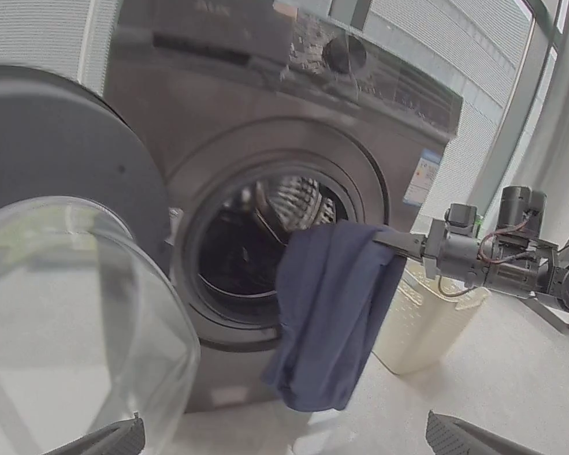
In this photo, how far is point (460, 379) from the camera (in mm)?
1000

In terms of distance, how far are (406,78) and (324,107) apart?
156 millimetres

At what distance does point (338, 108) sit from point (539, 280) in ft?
1.16

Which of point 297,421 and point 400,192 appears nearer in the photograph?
point 400,192

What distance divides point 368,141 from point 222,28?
274mm

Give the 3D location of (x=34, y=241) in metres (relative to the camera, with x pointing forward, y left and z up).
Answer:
(0.163, 0.165, -0.004)

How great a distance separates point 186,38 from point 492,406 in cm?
139.7

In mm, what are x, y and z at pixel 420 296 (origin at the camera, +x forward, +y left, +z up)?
(864, -422, -205)

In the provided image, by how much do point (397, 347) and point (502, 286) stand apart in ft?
2.37

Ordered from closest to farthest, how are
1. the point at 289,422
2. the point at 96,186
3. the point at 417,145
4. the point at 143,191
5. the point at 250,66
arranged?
the point at 96,186 < the point at 143,191 < the point at 250,66 < the point at 417,145 < the point at 289,422

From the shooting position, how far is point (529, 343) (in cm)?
143.7

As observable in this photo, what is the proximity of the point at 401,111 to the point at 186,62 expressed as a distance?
33.2 cm

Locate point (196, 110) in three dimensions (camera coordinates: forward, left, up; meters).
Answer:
(0.364, 0.109, 0.149)

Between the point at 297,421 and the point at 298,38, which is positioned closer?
the point at 298,38

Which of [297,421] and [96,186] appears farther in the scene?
[297,421]

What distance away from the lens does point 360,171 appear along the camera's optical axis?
0.51 metres

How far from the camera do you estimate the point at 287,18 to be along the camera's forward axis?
351mm

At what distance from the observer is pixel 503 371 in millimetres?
1112

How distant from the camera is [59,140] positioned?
166mm

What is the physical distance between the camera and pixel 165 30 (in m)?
0.30

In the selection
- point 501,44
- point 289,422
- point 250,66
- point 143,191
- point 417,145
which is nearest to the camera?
point 143,191

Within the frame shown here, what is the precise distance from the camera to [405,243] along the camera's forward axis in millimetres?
385

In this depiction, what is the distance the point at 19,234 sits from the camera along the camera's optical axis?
151 mm
